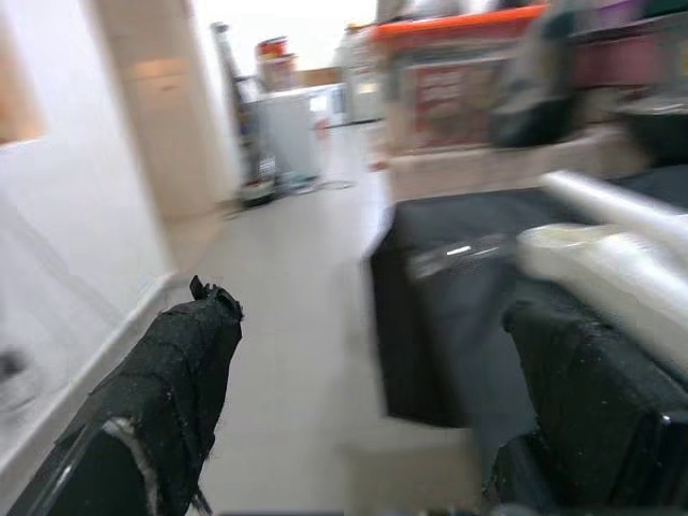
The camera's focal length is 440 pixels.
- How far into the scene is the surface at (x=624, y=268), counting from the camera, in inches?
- Approximately 13.5 inches.
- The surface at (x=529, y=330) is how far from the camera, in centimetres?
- It's roughly 9.5 centimetres from the lens.
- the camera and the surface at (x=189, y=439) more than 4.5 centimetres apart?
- yes
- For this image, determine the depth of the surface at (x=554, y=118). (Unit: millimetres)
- Maybe 950 millimetres.
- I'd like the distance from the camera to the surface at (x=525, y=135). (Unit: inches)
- 37.1 inches, roughly.
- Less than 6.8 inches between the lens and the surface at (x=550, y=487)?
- yes
